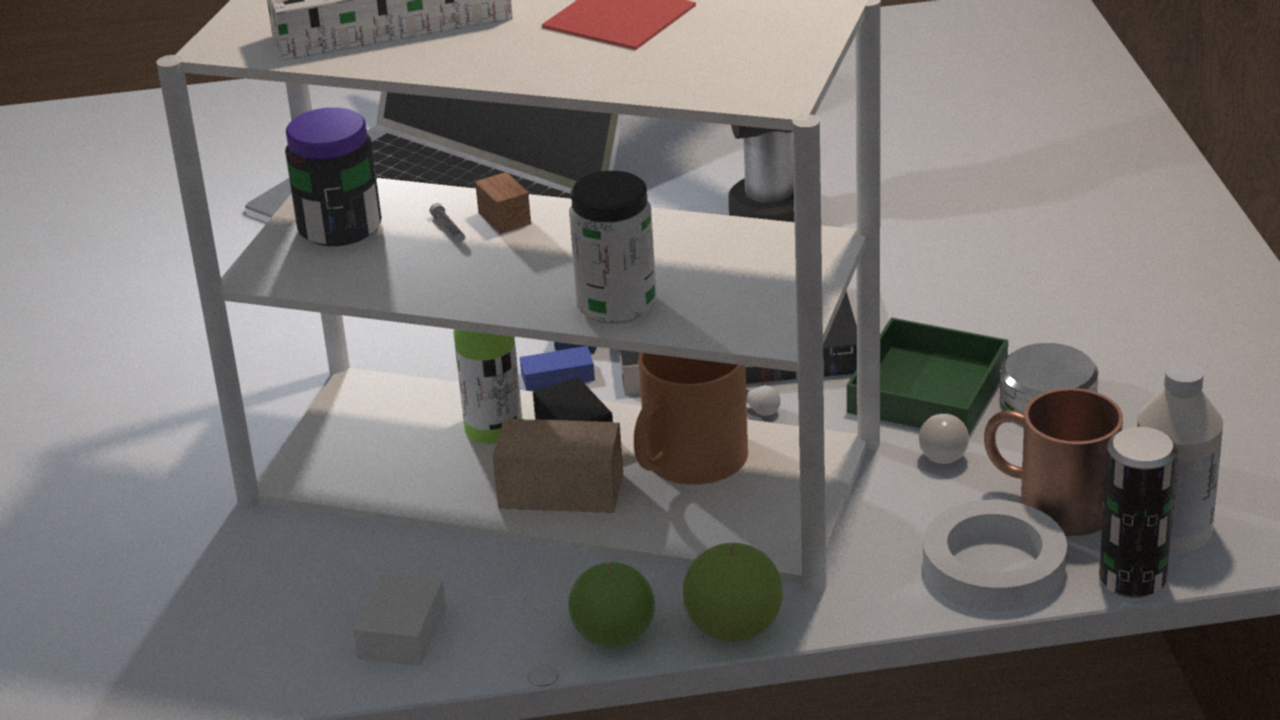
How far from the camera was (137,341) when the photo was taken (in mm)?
2286

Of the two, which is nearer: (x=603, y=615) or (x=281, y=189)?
(x=603, y=615)

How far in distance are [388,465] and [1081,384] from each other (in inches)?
23.88

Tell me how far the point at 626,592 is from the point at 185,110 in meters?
0.503

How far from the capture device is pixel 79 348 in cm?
228.1

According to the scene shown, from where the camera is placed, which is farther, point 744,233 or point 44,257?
point 44,257

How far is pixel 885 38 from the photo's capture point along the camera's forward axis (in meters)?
2.740

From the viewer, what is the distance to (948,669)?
2794 mm

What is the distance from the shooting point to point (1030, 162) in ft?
8.141

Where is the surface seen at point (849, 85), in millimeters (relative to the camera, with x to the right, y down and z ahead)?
(232, -304, 2648)

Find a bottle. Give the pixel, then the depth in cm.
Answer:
(1195, 451), 187.9 cm

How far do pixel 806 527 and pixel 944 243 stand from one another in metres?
0.561

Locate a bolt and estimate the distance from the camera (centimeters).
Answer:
[446,221], 199.5 centimeters

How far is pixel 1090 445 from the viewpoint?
6.264 ft

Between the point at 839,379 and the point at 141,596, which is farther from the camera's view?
the point at 839,379

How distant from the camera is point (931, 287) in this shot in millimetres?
2289

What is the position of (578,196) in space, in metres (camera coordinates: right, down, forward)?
(-0.047, -0.124, 1.819)

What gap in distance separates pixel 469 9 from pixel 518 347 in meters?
0.477

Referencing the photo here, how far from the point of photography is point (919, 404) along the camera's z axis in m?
2.084
